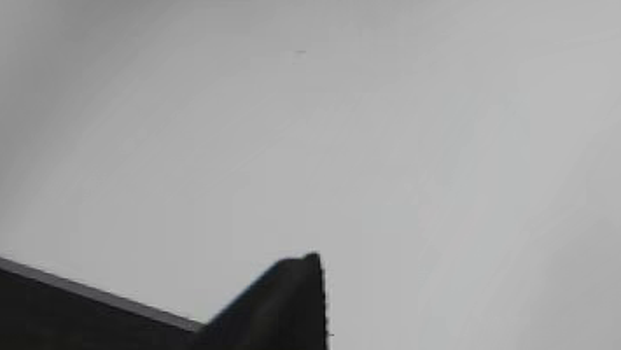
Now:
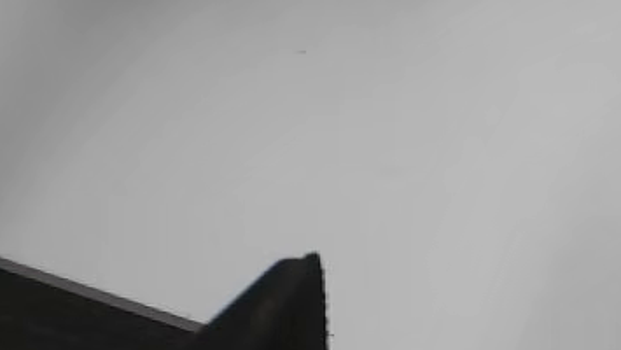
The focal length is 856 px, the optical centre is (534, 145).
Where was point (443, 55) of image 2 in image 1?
[442, 54]
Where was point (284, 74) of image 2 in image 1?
[283, 74]
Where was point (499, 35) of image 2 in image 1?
[498, 35]
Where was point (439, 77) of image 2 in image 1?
[439, 77]
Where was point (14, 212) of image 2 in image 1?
[14, 212]
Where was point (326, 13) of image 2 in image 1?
[325, 12]
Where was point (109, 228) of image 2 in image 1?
[108, 228]
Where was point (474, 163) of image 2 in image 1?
[474, 163]
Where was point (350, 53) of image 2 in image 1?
[349, 53]
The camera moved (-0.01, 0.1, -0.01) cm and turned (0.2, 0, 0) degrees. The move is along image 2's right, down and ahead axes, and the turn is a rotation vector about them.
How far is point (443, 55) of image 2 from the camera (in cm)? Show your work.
Same point in image 1: (442, 54)
Lens distortion: small
Corrected for the turn = (442, 54) rotated by (-0.2, 0, 0) degrees = (442, 57)
Parallax in y = 57 - 55 = 2 px, too small to triangulate
Estimated depth: about 41.4 cm
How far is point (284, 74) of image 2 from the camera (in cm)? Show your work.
Same point in image 1: (283, 74)
Lens distortion: small
Corrected for the turn = (283, 74) rotated by (-0.2, 0, 0) degrees = (283, 77)
Parallax in y = 77 - 74 = 3 px, too small to triangulate
Estimated depth: about 40.7 cm
